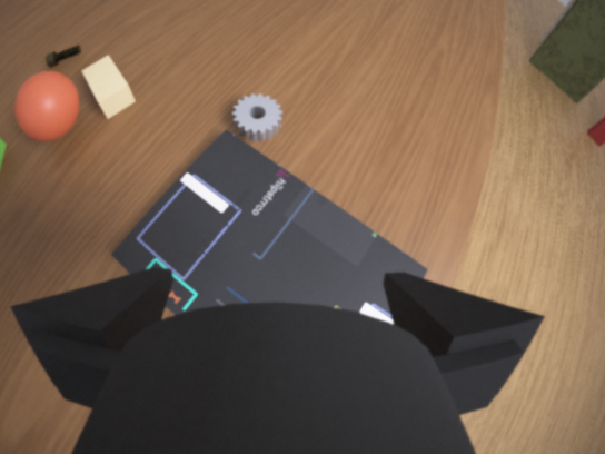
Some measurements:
- How far vertically does the ball sit from the gripper's forward line, in the gripper's own frame?
- 0.062 m up.
- Does the bolt lie closer than 0.6 m to the tips of the claw? Return a boolean.
- True
- is it lined up with the book within 0.03 m or not
Return a boolean.
- False
- Determine if the end effector, advanced 0.2 m along its pointing direction, would still be short of the ball. Return a boolean.
- False
- Which way, and how far, should the hand shift sideways to be centered on the gear?
- 0.021 m to the left.
- Looking down the gripper's axis, how far ahead of the tips is the block @ (108, 86)?
- Approx. 0.182 m.
- Compute the distance along the gripper's forward axis from the finger tips to the gear.
- Approx. 0.194 m.
